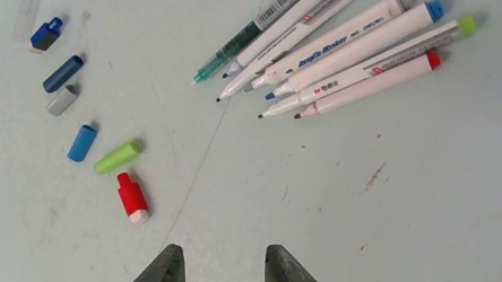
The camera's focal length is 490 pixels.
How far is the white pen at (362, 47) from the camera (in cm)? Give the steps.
Physical span ≈ 11.1 cm
Edge pixels: (267, 97), (441, 6)
Span in pixels = √((441 − 267)² + (97 − 6)²) = 196 px
Depth = focal length × physical span ÷ span in pixels = 490 × 11.1 ÷ 196 = 27.8 cm
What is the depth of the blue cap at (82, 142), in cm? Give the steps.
Physical span ≈ 3.2 cm
Edge pixels: (73, 161), (90, 126)
Span in pixels = √((90 − 73)² + (161 − 126)²) = 39 px
Depth = focal length × physical span ÷ span in pixels = 490 × 3.2 ÷ 39 = 40.2 cm
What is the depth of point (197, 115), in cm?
34.9
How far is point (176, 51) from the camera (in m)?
0.36
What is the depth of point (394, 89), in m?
0.28
